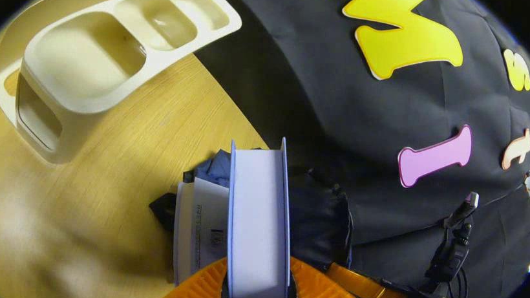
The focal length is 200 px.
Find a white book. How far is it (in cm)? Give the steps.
Location: (258, 187)
Edges: (227, 248), (289, 248)
Apparent size = 289 - 227 = 62 px
Actual size: about 3.8 cm
Depth = focal length * actual size / apparent size = 200 * 3.8 / 62 = 12.3 cm
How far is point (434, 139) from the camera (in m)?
0.386
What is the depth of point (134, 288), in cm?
18.3
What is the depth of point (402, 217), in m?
0.640
